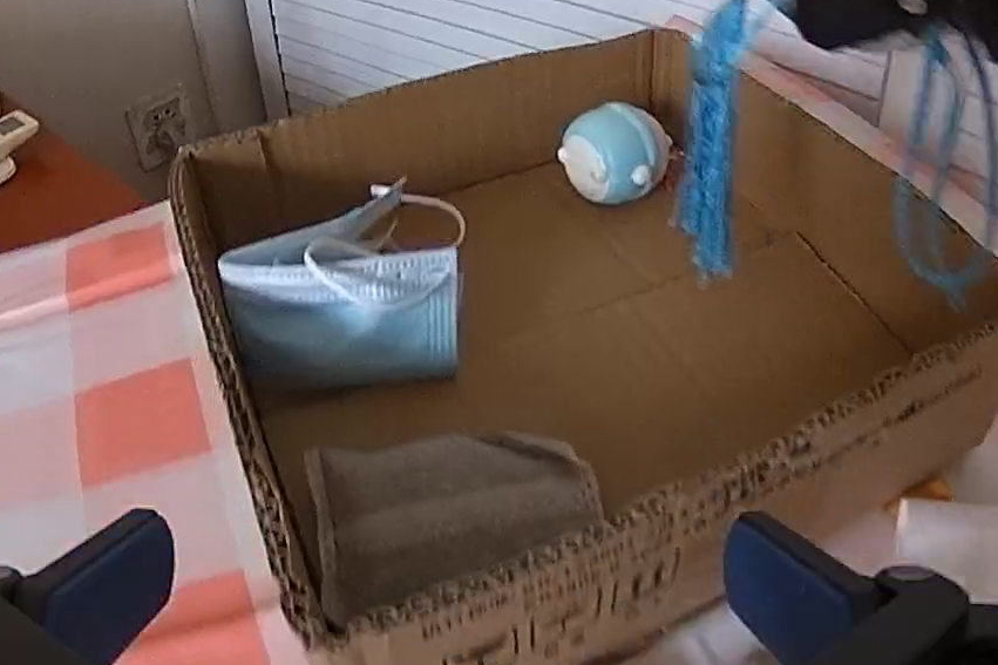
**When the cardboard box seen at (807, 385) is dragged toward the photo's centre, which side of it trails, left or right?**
right

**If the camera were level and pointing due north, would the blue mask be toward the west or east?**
west

